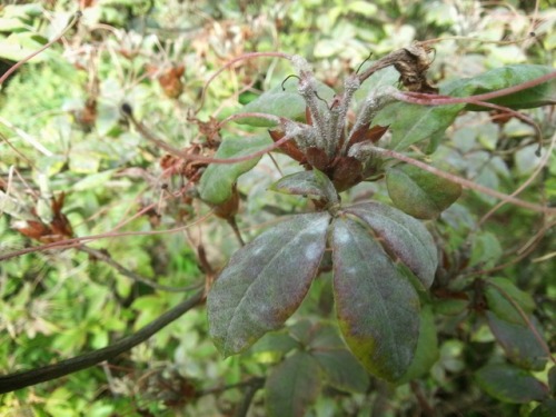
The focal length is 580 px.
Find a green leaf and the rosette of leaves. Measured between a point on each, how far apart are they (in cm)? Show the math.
Green leaf: at (373, 301), depth ≈ 15.8 cm
Rosette of leaves: at (358, 277), depth ≈ 16.0 cm
Difference in the image plane ≈ 0.7 cm
Depth difference = 16.0 - 15.8 = 0.2 cm
Straight-line distance = √(difference in the image plane² + depth difference²) = √(0.7² + 0.2²) = 0.7 cm
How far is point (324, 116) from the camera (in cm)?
18.0
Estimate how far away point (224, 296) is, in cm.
16.7
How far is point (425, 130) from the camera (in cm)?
18.2
